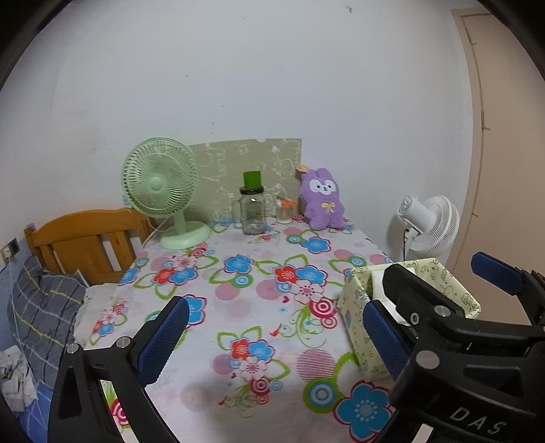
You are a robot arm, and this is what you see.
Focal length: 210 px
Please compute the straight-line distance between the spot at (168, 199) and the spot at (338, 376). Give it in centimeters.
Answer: 52.0 cm
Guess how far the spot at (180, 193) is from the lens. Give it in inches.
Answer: 19.0 in
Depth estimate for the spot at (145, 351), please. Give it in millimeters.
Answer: 64 mm
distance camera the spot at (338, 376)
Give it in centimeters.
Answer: 24.2 cm
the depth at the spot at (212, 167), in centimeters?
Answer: 66.9 cm
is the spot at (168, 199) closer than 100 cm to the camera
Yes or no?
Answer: Yes
